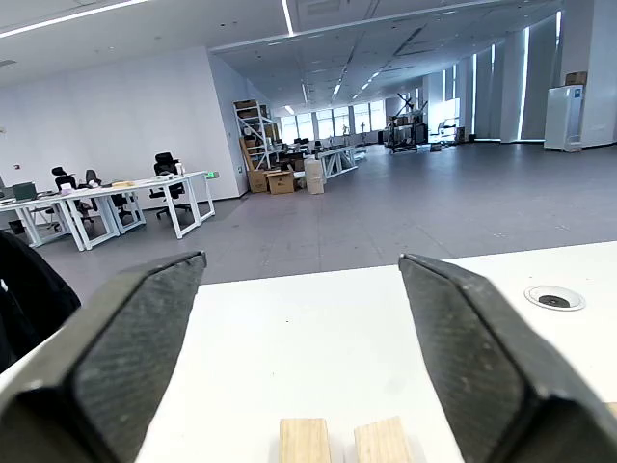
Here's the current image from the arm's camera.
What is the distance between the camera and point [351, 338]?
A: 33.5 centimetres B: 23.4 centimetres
A
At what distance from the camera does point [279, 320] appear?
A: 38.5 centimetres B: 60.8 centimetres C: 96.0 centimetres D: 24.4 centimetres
A
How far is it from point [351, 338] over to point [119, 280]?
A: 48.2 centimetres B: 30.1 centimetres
B
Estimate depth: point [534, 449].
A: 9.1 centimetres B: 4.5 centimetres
B
